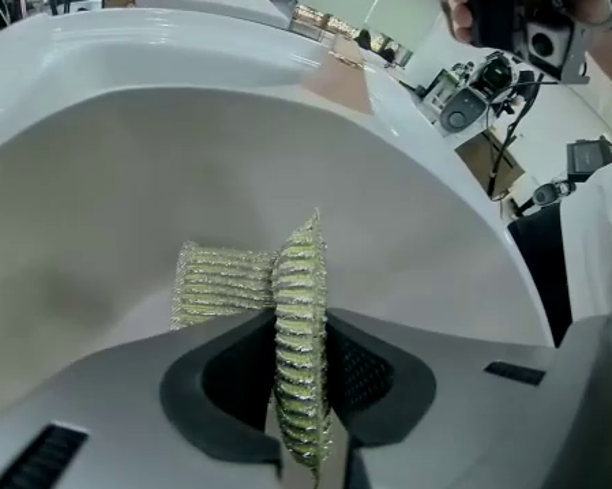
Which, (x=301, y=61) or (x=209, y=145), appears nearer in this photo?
(x=209, y=145)

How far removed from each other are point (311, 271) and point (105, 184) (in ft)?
0.340

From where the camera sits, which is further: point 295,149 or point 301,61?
point 301,61

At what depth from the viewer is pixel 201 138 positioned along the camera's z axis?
0.270ft

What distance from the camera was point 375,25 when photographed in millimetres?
2430

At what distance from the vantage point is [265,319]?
9.1 cm

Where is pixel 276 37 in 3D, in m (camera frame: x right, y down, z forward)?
(-0.030, -0.217, 0.150)

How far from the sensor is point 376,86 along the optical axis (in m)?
0.168

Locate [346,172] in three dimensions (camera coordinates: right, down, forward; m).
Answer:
(0.024, -0.041, 0.111)

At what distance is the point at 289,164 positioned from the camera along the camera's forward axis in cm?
10.4

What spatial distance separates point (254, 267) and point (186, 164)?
6.4cm

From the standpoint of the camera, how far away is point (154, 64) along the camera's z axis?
106 millimetres

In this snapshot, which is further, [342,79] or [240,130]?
[342,79]

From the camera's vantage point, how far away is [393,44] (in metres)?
2.644

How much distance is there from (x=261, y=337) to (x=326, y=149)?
0.320ft

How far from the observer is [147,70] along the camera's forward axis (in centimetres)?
10.7

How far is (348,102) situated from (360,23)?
15.201 ft

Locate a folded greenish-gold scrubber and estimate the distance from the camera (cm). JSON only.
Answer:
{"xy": [299, 348], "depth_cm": 8.5}
